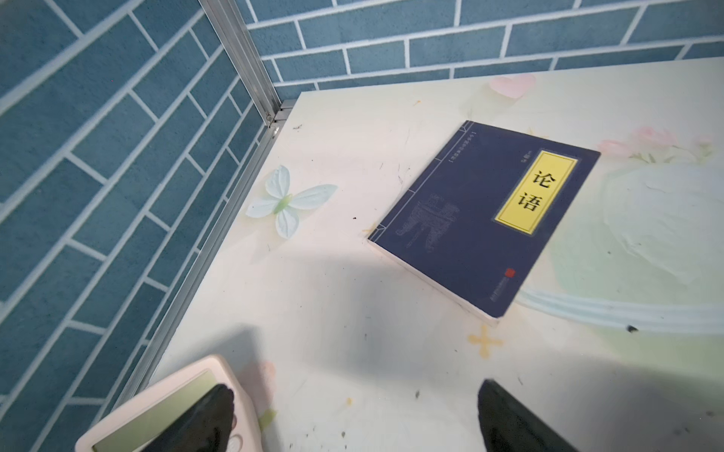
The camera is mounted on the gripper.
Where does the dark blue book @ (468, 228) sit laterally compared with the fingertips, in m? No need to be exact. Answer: 0.10 m right
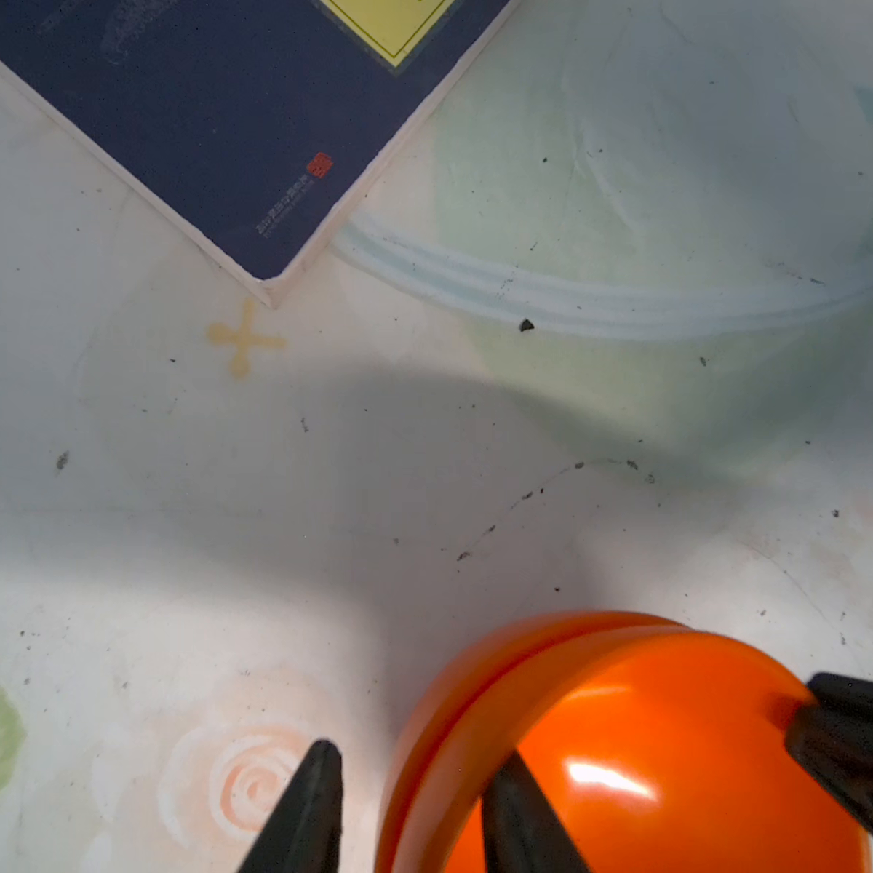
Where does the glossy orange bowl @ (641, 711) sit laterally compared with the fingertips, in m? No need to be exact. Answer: 0.06 m right
